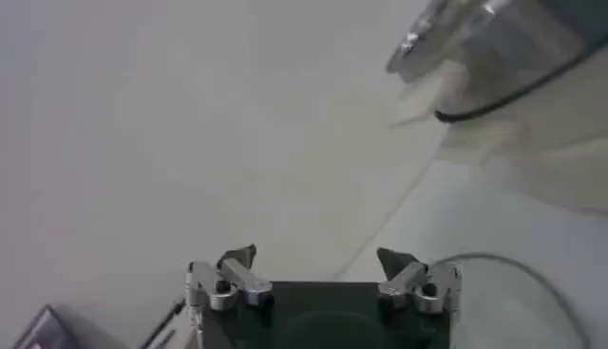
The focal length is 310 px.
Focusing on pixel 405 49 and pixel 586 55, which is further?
pixel 405 49

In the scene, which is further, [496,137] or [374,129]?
[374,129]

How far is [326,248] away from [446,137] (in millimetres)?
400

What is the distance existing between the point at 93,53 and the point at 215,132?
0.262 m

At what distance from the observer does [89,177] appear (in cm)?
61.5

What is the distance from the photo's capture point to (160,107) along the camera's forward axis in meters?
0.596

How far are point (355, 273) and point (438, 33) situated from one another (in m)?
0.490

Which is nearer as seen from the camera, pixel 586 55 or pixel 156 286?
pixel 586 55

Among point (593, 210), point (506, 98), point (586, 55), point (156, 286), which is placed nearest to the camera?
point (586, 55)

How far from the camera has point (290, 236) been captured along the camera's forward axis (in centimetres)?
63.9

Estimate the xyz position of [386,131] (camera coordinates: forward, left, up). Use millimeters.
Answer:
(613, -165, 85)

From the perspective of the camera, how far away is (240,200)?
0.627 meters

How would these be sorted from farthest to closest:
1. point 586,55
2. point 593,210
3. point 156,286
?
1. point 156,286
2. point 593,210
3. point 586,55

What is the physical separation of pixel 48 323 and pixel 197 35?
64.4 cm

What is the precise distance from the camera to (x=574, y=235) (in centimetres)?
28.4

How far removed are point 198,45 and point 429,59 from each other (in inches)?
18.83

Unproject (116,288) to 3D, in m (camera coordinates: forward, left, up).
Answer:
(0.644, 0.384, -0.236)

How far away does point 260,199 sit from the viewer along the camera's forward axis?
0.627 m

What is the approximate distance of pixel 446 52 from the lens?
217 millimetres

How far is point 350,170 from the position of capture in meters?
0.623

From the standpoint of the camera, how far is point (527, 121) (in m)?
0.227

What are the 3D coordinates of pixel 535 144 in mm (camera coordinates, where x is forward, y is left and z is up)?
(246, -185, 24)

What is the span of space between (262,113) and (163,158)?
0.214 meters
